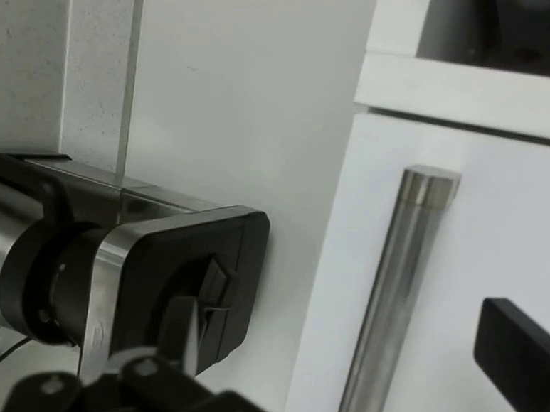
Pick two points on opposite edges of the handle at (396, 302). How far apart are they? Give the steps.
Actual size ≈ 1.6 cm
Opposite edges: (370, 293), (414, 308)
Size in the image = √((414 − 370)² + (308 − 293)²) = 46 px
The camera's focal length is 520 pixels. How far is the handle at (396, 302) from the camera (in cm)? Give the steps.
Distance from the camera = focal length × actual size ÷ size in the image = 520 × 1.6 ÷ 46 = 18.1 cm
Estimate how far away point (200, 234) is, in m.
0.48
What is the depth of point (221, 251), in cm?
52.3
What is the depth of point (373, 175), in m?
0.21
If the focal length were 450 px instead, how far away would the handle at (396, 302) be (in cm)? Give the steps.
Distance from the camera = focal length × actual size ÷ size in the image = 450 × 1.6 ÷ 46 = 15.7 cm
